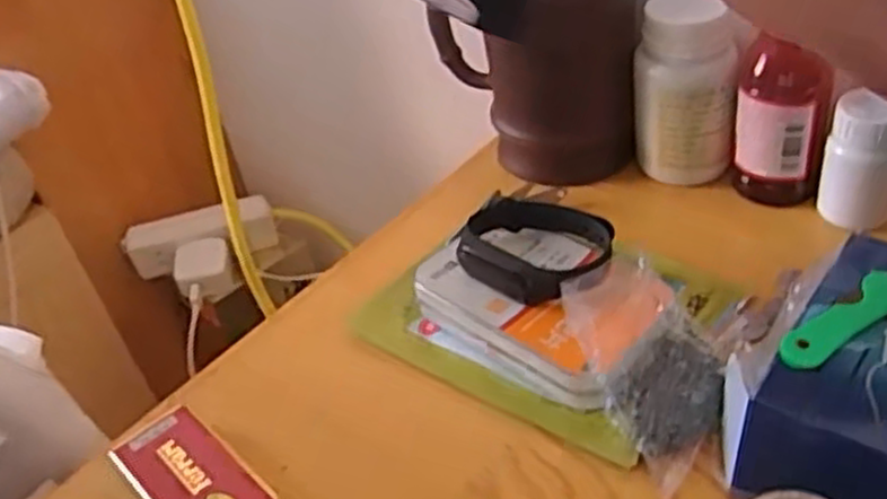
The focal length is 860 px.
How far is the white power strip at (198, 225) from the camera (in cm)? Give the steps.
Endpoints: (127, 256), (273, 219)
Actual span ≈ 12.9 cm
Span in pixels = sqrt((273 - 127)^2 + (256 - 219)^2) = 151 px
Depth = focal length * actual span / span in pixels = 860 * 12.9 / 151 = 73.5 cm
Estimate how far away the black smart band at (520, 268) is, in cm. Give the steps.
Endpoints: (455, 251), (612, 250)
Actual span ≈ 6.8 cm
Span in pixels = sqrt((612 - 455)^2 + (251 - 250)^2) = 157 px
Depth = focal length * actual span / span in pixels = 860 * 6.8 / 157 = 37.2 cm
